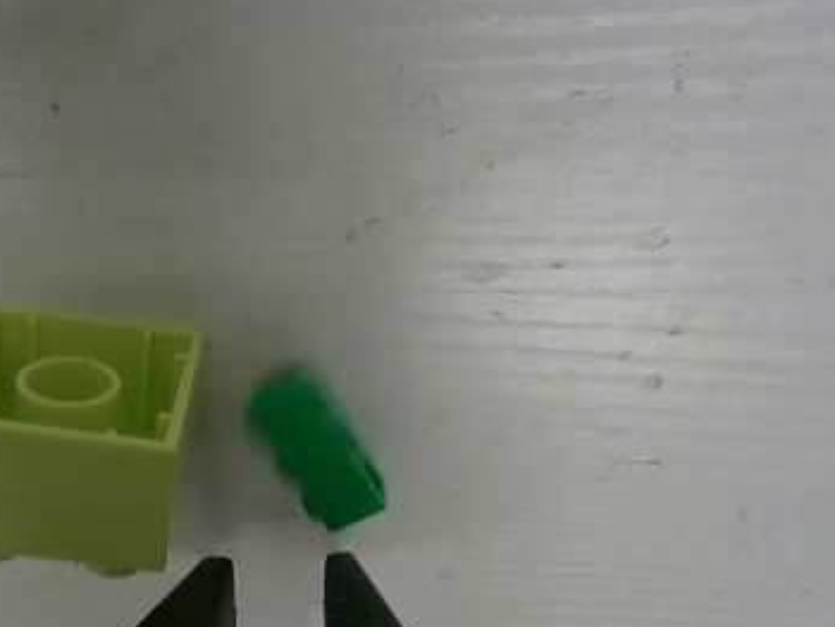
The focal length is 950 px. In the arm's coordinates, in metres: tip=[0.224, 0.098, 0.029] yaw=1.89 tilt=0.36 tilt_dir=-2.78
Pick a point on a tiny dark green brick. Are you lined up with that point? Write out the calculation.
Tiny dark green brick: at (313, 449)
Spot straight below the gripper: (281, 548)
Offset right in the picture ≈ 0.006 m
Offset up in the picture ≈ 0.020 m
Picture right, in the arm's axes = (cos(yaw), sin(yaw)) = (cos(1.89), sin(1.89)) = (-0.314, 0.949)
Picture up, in the arm's axes = (-sin(yaw), cos(yaw)) = (-0.949, -0.314)
Move = offset right · picture right + offset up · picture up = 0.006 · (-0.314, 0.949) + 0.020 · (-0.949, -0.314) = (-0.021, -0.001) m
Target = tip + move = (0.224, 0.098) + (-0.021, -0.001) = (0.203, 0.097) m
Distance to move = √((-0.021)² + (-0.001)²) = 0.021 m
Lined up (within 0.02 m)? 0.021 ≥ 0.02, so no
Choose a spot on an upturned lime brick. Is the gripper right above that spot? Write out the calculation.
Upturned lime brick: at (51, 435)
Spot straight below the gripper: (281, 548)
Offset right in the picture ≈ -0.024 m
Offset up in the picture ≈ 0.039 m
Picture right, in the arm's axes = (cos(yaw), sin(yaw)) = (cos(1.89), sin(1.89)) = (-0.314, 0.949)
Picture up, in the arm's axes = (-sin(yaw), cos(yaw)) = (-0.949, -0.314)
Move = offset right · picture right + offset up · picture up = -0.024 · (-0.314, 0.949) + 0.039 · (-0.949, -0.314) = (-0.029, -0.035) m
Target = tip + move = (0.224, 0.098) + (-0.029, -0.035) = (0.195, 0.063) m
Distance to move = √((-0.029)² + (-0.035)²) = 0.045 m
Lined up (within 0.02 m)? 0.045 ≥ 0.02, so no
